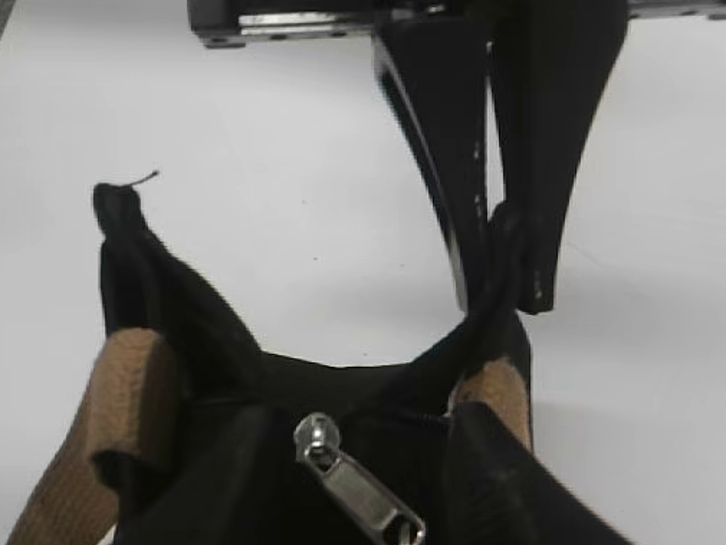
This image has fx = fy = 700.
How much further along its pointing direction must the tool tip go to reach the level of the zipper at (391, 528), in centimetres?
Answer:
0.9 centimetres
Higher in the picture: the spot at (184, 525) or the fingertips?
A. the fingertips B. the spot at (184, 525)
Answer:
A.
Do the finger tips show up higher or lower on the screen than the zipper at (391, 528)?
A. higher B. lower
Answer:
A.
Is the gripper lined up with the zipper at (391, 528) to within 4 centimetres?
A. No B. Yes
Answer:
B.
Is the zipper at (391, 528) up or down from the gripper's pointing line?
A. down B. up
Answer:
A.
